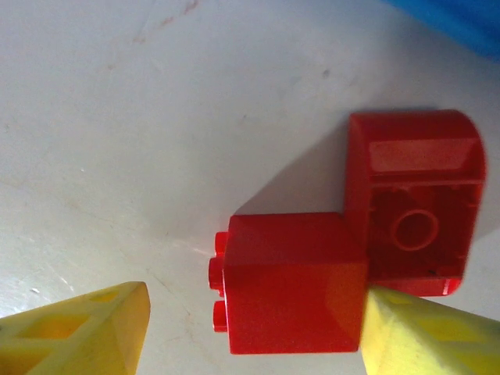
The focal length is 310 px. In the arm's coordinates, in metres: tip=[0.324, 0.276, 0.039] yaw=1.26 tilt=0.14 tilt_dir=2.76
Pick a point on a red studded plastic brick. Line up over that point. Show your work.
Red studded plastic brick: at (289, 273)
Where the gripper would land: (252, 297)
Gap right in the image ≈ 0.010 m
Gap up in the image ≈ 0.015 m
Image right, in the arm's axes = (cos(yaw), sin(yaw)) = (cos(1.26), sin(1.26)) = (0.306, 0.952)
Image up, in the arm's axes = (-sin(yaw), cos(yaw)) = (-0.952, 0.306)
Move = gap right × image right + gap up × image up = 0.010 × (0.306, 0.952) + 0.015 × (-0.952, 0.306) = (-0.011, 0.014) m
New position = tip + move = (0.324, 0.276) + (-0.011, 0.014) = (0.313, 0.290) m
Distance to move = √((-0.011)² + 0.014²) = 0.018 m
Lined up to begin with (within 0.02 m)? 0.018 < 0.02, so yes
